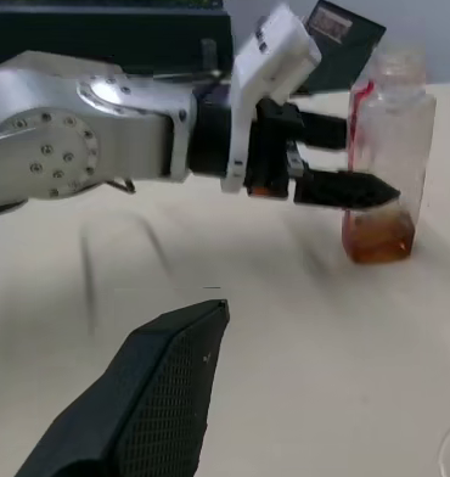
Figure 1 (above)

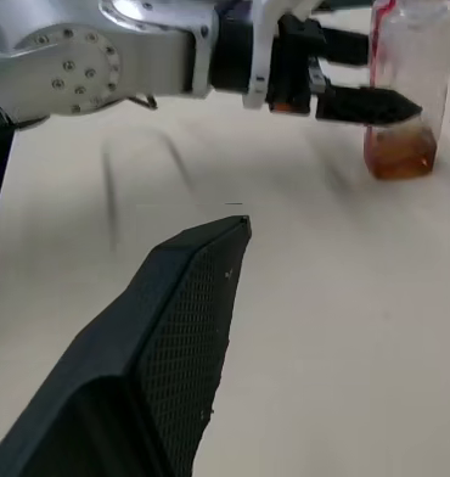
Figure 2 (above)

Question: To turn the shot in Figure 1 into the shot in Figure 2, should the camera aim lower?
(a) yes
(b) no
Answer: a

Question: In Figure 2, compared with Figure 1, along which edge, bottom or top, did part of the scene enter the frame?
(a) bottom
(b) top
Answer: a

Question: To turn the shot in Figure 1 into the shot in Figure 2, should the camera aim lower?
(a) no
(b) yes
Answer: b

